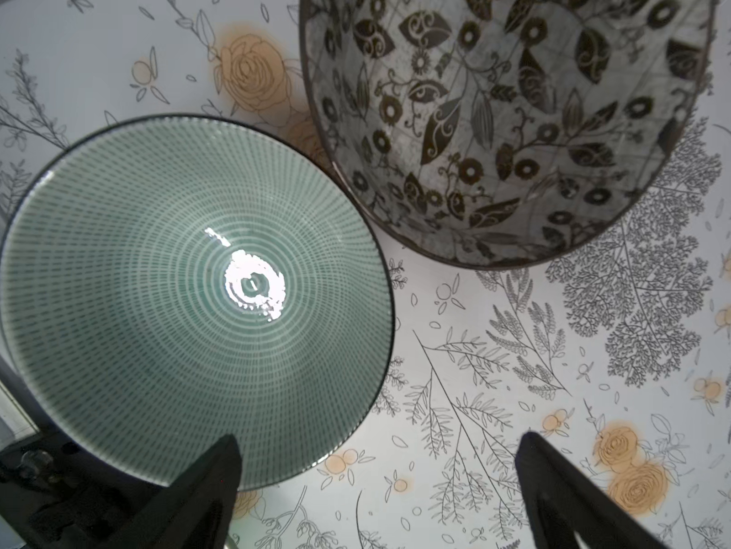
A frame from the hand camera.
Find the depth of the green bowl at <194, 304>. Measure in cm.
about 13.7 centimeters
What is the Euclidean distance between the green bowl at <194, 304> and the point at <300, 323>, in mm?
about 46 millimeters
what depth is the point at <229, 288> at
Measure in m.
about 0.143 meters
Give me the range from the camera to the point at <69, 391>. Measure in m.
about 0.102 meters
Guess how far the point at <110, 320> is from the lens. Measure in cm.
about 11.4 centimeters
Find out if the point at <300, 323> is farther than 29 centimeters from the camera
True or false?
false
